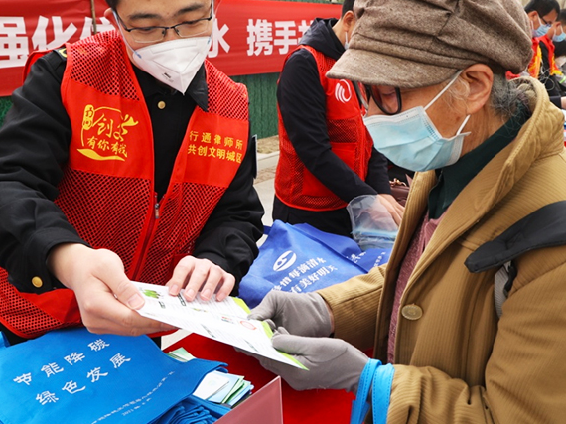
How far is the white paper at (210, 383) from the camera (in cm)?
110.3
